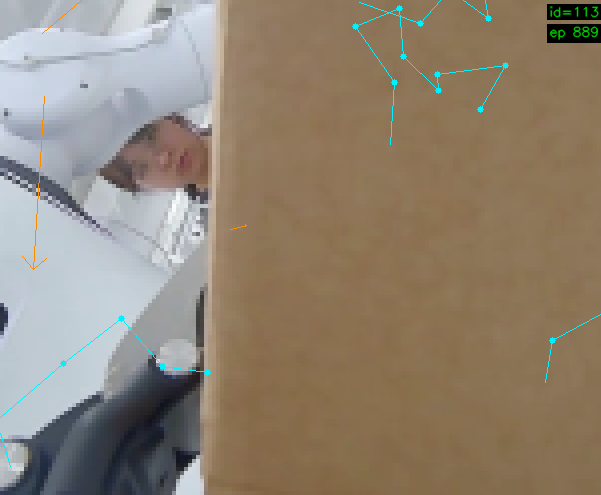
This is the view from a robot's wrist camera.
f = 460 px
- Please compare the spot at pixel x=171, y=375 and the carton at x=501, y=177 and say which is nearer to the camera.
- the carton at x=501, y=177
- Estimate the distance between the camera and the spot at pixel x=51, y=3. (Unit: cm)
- 440.7 centimeters
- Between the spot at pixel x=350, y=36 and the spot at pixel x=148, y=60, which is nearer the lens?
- the spot at pixel x=350, y=36
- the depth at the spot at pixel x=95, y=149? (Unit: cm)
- 43.1 centimeters
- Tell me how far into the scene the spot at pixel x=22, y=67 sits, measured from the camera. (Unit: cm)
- 37.4 centimeters
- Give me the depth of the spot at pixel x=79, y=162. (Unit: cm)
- 42.7 centimeters
